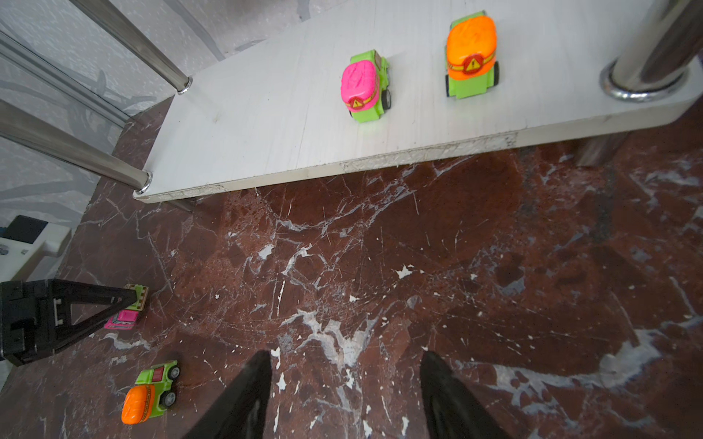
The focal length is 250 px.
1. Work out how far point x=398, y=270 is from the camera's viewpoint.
Approx. 21.2 centimetres.
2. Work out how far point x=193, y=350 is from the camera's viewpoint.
Approx. 27.9 centimetres.
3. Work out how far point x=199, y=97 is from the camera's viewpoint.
Approx. 34.8 centimetres.
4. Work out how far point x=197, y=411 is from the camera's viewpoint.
Approx. 24.9 centimetres.
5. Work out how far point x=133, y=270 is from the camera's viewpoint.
Approx. 38.7 centimetres.
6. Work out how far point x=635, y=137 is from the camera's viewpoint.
Approx. 17.4 centimetres.
